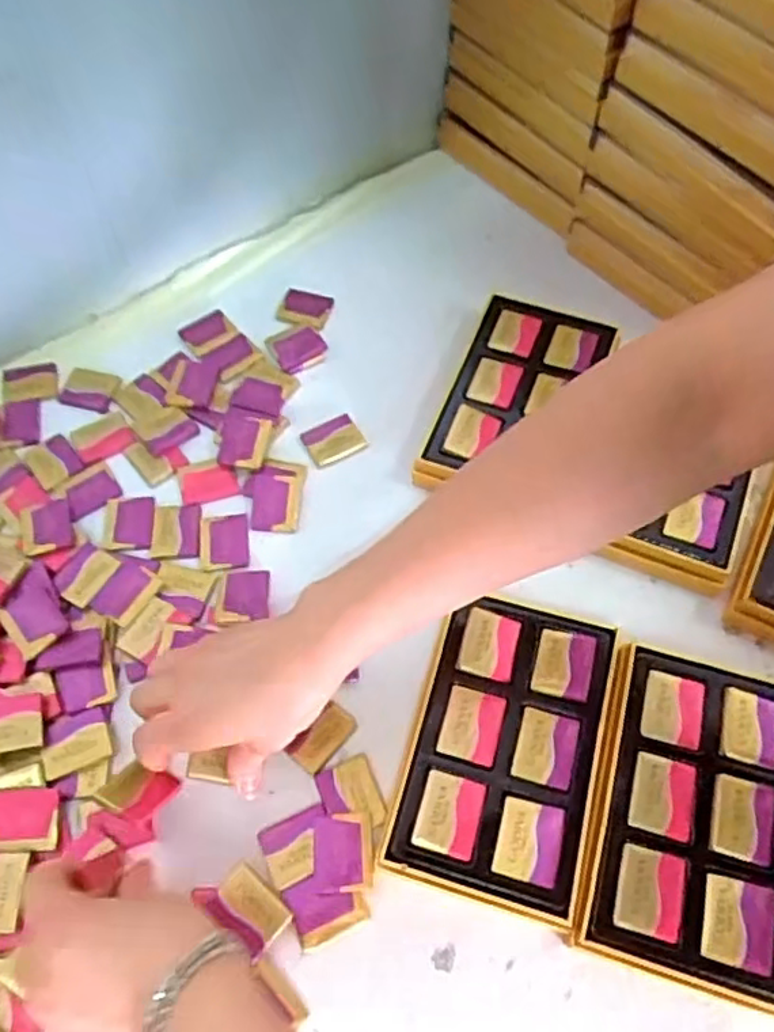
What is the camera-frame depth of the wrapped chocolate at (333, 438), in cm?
56.0
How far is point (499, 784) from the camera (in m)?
0.42
